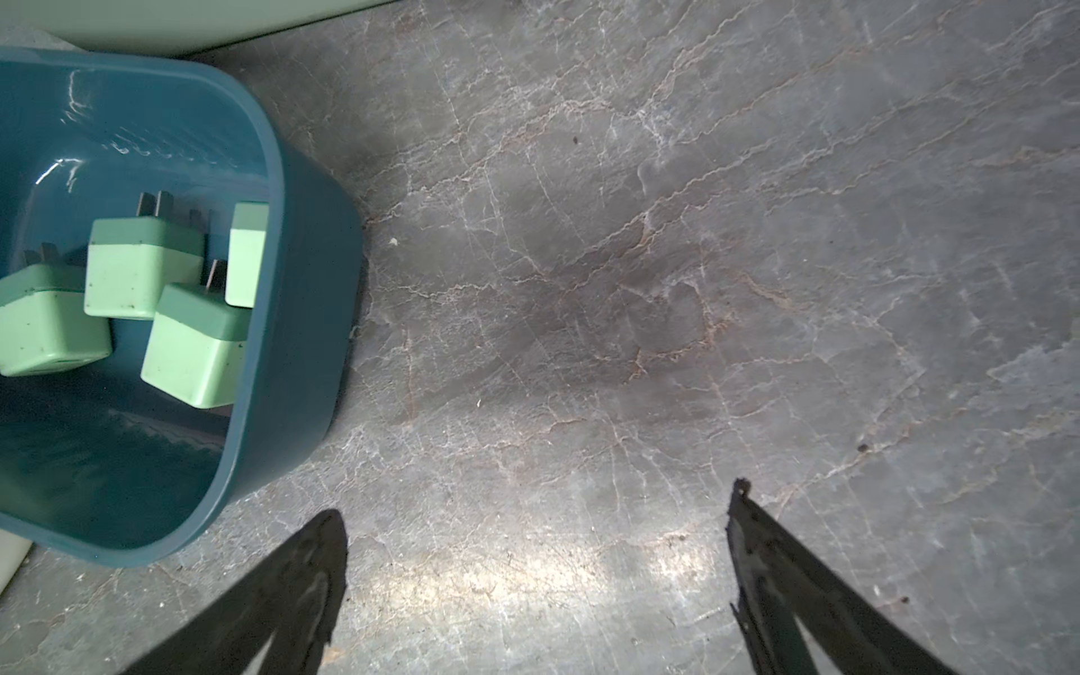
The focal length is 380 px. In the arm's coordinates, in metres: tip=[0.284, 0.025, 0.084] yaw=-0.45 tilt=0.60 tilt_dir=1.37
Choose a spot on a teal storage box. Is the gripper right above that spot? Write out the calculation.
Teal storage box: pixel (125, 467)
Going straight down, the gripper lands at: (563, 473)
Gap right in the picture: about -0.206 m
Gap up in the picture: about -0.001 m
Picture right, in the arm's axes = (cos(yaw), sin(yaw)) = (cos(-0.45), sin(-0.45)) = (0.900, -0.435)
Picture up, in the arm's axes = (-sin(yaw), cos(yaw)) = (0.435, 0.900)
Move = gap right * picture right + gap up * picture up = -0.206 * (0.900, -0.435) + (-0.001) * (0.435, 0.900) = (-0.186, 0.089) m
Goal = tip + move = (0.284, 0.025) + (-0.186, 0.089) = (0.098, 0.114) m
Distance to move = sqrt((-0.186)^2 + 0.089^2) = 0.206 m
Lined up (within 0.02 m)? 0.206 >= 0.02, so no
